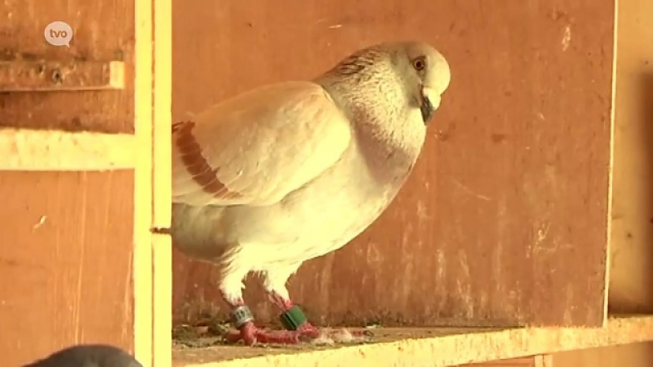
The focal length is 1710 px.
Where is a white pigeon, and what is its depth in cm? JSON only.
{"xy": [299, 170], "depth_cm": 116.8}
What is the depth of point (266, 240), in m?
1.189
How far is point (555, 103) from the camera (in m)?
1.365
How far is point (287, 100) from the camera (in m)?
1.187
